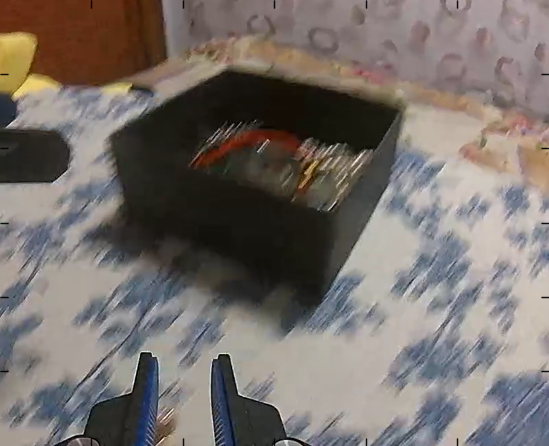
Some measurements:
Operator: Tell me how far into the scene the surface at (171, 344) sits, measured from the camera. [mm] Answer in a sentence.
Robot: The surface at (171, 344) is at a depth of 178 mm.
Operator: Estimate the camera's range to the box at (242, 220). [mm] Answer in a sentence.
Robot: Along the camera's viewing axis, the box at (242, 220) is 194 mm out.
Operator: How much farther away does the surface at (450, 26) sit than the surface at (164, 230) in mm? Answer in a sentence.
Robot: From the viewpoint, the surface at (450, 26) is farther than the surface at (164, 230) by approximately 1497 mm.
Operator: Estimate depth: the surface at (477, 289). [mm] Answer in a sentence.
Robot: The depth of the surface at (477, 289) is 213 mm.
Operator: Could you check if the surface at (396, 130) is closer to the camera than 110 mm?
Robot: nope
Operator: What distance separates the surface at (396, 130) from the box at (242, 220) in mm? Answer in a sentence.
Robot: The direct distance between the surface at (396, 130) and the box at (242, 220) works out to 108 mm.
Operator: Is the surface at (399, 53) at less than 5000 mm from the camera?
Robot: yep
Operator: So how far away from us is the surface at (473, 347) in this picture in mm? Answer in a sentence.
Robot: Looking through the camera, the surface at (473, 347) is about 183 mm away.
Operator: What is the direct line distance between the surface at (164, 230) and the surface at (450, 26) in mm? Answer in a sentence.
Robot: Between the surface at (164, 230) and the surface at (450, 26), the distance is 1992 mm.
